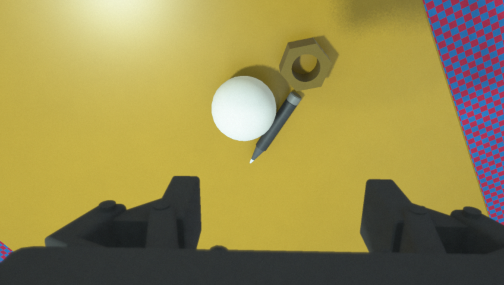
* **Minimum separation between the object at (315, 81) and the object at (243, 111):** 1.5 centimetres
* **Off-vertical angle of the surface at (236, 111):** 67°
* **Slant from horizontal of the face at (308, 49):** 0°
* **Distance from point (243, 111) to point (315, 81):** 7.2 centimetres
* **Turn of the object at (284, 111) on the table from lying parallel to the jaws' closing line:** 61°
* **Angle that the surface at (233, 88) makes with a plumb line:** 25°
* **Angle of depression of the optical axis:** 60°
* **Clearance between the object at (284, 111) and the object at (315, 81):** 0.7 centimetres
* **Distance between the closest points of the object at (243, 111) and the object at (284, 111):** 1.2 centimetres
